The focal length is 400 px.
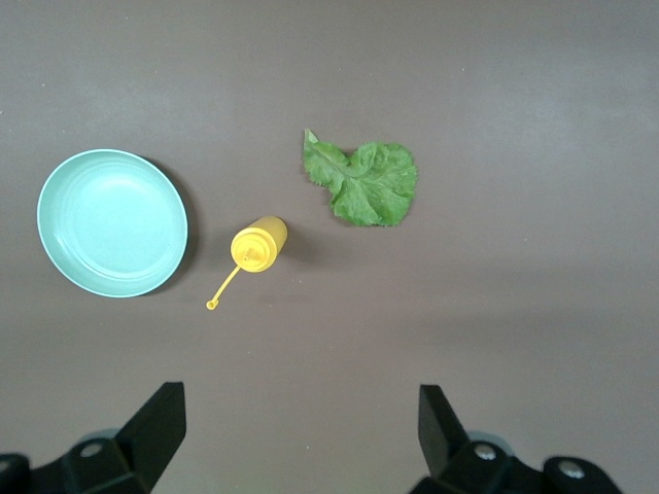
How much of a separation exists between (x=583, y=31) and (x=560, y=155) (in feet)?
0.511

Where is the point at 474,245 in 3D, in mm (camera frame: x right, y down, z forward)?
(198, -4, 555)

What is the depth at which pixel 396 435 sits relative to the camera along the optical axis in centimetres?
61.4

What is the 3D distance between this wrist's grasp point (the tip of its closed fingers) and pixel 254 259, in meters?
0.254

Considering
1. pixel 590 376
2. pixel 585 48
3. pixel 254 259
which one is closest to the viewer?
pixel 254 259

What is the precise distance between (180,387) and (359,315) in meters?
0.439

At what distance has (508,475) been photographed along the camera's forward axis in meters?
0.097

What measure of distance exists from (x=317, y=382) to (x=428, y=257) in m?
0.248

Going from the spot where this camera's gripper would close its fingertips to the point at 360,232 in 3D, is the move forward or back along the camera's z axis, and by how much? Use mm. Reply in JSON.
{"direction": "forward", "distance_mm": 389}

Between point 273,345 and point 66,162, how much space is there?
0.368 metres

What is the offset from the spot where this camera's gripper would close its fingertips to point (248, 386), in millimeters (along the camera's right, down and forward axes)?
(-115, 148, 435)

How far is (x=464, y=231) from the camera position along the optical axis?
1.810 feet

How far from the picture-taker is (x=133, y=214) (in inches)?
21.36

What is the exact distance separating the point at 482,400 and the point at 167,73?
0.643 m

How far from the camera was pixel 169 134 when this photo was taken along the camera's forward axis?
526 mm

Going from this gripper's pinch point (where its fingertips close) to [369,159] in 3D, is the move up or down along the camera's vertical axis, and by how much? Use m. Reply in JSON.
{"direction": "up", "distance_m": 0.177}

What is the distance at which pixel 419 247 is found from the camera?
0.556 metres

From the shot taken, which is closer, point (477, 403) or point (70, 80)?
point (70, 80)

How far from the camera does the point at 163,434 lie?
5.12 inches

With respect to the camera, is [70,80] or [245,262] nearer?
[245,262]

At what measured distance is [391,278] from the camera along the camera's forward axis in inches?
22.23

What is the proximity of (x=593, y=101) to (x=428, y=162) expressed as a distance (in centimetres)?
22.8

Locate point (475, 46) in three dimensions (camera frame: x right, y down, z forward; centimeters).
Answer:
(18.3, -25.9, 50.6)

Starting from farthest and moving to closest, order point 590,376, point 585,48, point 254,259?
point 590,376 > point 585,48 > point 254,259

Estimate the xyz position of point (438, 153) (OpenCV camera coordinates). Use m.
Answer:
(0.142, -0.127, 0.532)

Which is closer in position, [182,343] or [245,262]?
[245,262]

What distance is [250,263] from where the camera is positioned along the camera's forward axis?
40.5 centimetres
